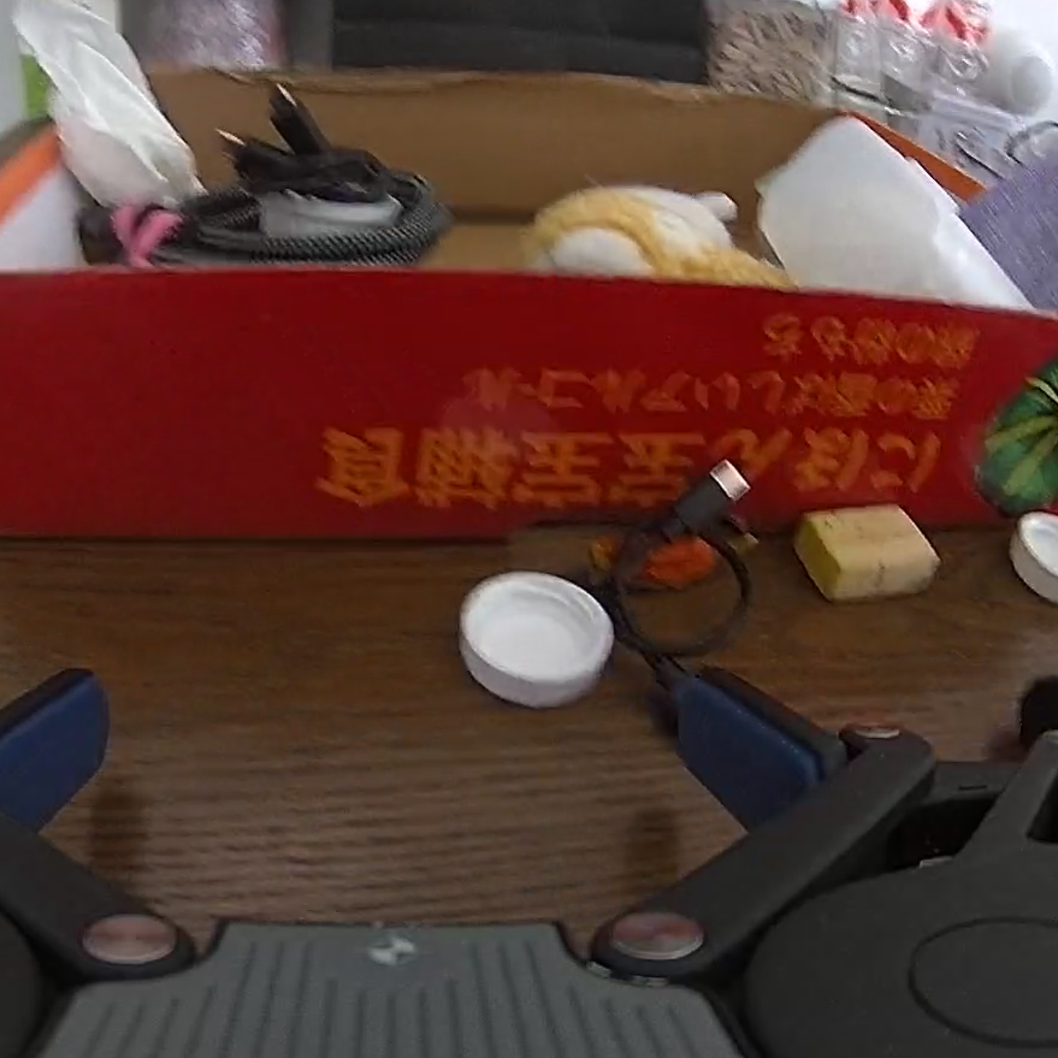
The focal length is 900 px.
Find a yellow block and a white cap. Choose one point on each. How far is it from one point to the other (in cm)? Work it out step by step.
Yellow block: pixel (864, 554), depth: about 19.5 cm
White cap: pixel (533, 640), depth: about 17.6 cm
Difference across the image: about 8.6 cm
Depth difference = 19.5 - 17.6 = 1.9 cm
Straight-line distance = sqrt(difference across the image^2 + depth difference^2) = sqrt(8.6^2 + 1.9^2) = 8.8 cm
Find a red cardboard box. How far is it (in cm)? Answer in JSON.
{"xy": [284, 397], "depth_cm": 18.3}
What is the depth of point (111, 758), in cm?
15.9
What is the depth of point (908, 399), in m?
0.19
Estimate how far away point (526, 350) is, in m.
0.18
